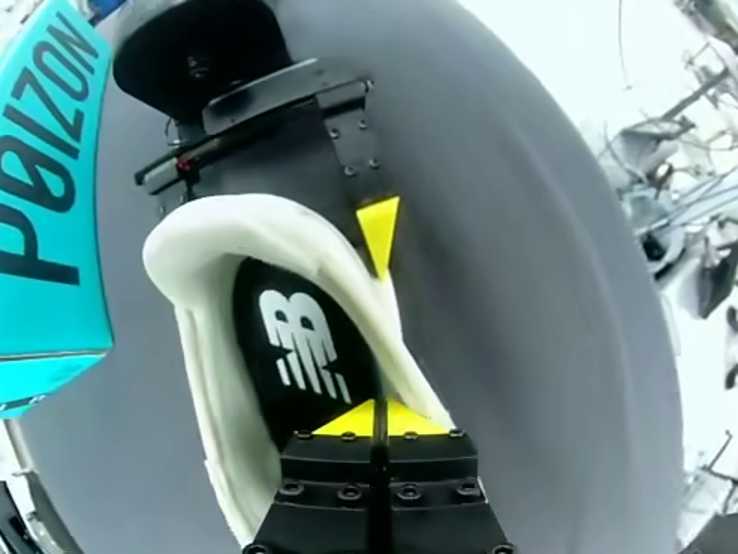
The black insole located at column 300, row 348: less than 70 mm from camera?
nope
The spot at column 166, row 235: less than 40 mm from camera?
nope
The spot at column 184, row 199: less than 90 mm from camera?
nope
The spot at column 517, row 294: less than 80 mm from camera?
nope
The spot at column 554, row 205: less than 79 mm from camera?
nope
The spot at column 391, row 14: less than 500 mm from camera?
yep
